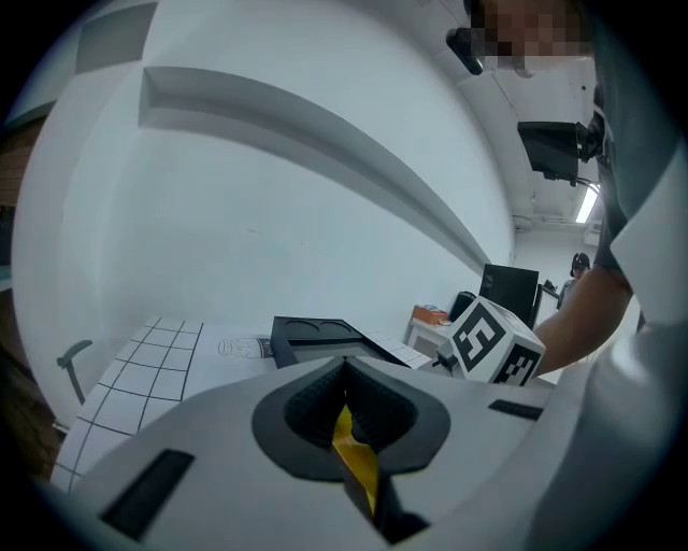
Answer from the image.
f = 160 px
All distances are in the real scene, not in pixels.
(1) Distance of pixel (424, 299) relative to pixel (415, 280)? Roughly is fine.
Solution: 21cm
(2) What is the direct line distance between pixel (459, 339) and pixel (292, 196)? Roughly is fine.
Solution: 62cm
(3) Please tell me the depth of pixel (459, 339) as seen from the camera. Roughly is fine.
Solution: 15cm
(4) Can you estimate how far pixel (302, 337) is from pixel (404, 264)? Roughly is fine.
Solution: 77cm
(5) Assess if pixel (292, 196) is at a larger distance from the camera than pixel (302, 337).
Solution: Yes
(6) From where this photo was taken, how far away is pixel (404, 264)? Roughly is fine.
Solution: 92cm
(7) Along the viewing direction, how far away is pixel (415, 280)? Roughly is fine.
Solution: 100cm
